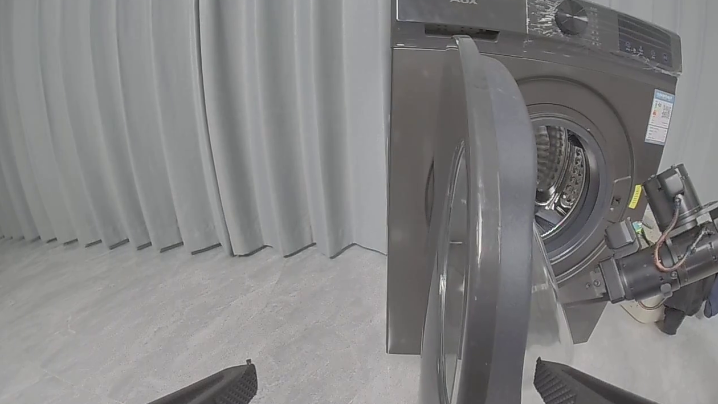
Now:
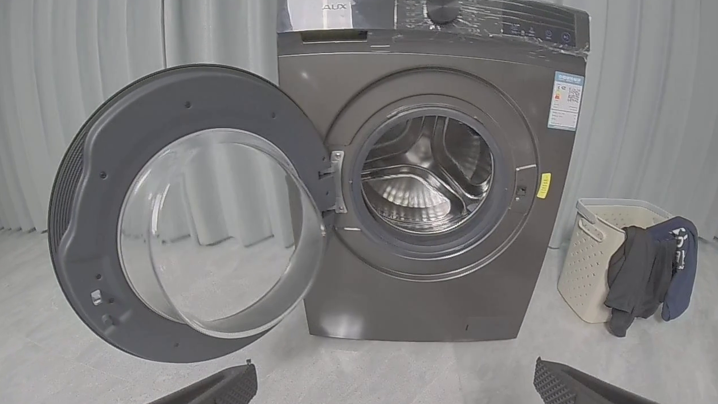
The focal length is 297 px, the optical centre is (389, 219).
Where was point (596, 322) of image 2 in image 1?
[648, 322]
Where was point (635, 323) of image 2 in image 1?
[684, 321]
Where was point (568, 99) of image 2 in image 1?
[661, 115]
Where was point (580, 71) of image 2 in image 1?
[672, 90]
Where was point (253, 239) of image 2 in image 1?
[294, 248]
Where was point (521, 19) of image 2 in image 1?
[633, 37]
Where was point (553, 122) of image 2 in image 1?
[648, 137]
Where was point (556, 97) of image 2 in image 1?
[653, 113]
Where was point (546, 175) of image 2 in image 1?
[638, 187]
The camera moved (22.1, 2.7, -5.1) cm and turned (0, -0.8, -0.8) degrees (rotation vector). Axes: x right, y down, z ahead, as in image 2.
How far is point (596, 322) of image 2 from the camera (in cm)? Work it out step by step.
Match in image 1: (648, 322)
Lens distortion: too large to triangulate
Estimated depth ≈ 82.5 cm
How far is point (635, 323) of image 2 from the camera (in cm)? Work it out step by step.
Match in image 1: (684, 321)
Lens distortion: too large to triangulate
Estimated depth ≈ 81.2 cm
